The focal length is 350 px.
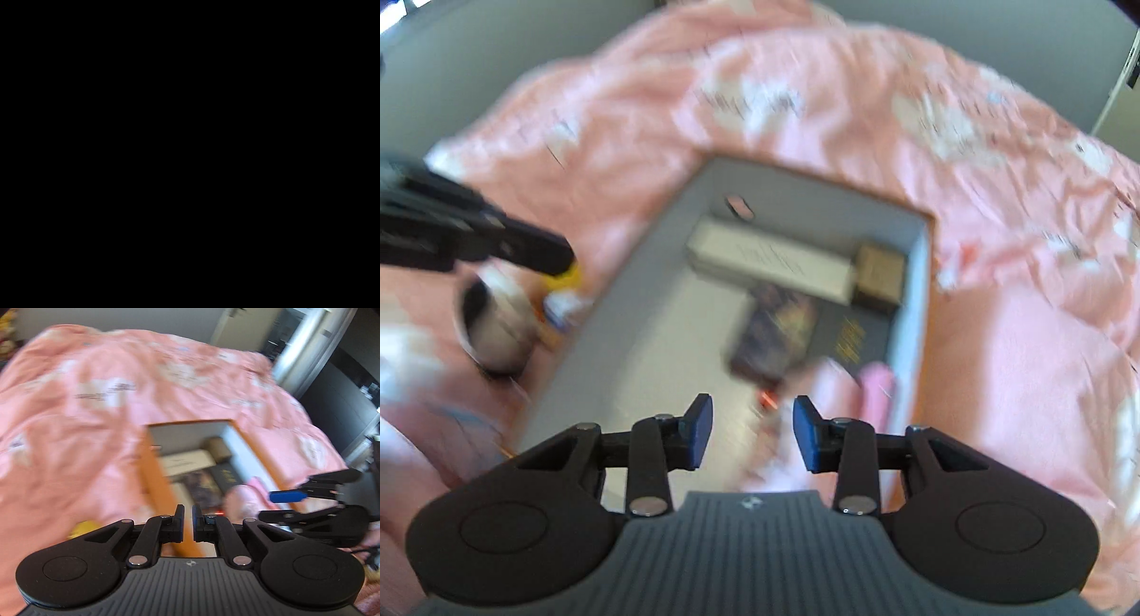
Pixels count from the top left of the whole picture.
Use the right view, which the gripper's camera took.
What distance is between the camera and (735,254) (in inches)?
13.58

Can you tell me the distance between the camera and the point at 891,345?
28.0 centimetres

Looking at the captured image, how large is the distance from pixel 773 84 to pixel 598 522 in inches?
22.16

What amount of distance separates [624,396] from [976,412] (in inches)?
11.13

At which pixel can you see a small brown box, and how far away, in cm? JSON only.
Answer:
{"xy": [878, 275], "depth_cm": 30.0}

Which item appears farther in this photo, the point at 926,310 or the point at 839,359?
the point at 839,359

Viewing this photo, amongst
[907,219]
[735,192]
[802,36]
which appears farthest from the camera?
[802,36]

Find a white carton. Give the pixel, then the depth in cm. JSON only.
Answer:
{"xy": [774, 260], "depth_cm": 34.1}

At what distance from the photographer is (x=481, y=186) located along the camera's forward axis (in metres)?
0.320

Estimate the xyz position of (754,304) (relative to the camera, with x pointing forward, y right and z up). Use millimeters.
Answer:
(324, 0, 14)

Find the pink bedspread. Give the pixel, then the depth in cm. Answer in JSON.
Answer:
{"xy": [1021, 331], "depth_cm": 22.5}

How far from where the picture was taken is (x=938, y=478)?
0.061 m

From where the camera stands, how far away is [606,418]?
11.25 inches

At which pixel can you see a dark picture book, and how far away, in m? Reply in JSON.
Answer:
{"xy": [774, 331], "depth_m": 0.310}

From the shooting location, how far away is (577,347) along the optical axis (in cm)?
23.2

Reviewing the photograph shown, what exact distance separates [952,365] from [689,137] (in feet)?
1.362

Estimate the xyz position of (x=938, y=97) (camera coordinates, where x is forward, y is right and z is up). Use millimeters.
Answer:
(495, 340, 409)

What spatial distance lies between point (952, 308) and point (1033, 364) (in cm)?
9.7

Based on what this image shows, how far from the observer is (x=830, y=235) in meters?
0.335

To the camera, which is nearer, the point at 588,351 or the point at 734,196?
the point at 588,351

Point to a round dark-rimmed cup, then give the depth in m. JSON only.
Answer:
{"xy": [494, 322], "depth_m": 0.254}

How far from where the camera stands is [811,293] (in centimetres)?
32.2
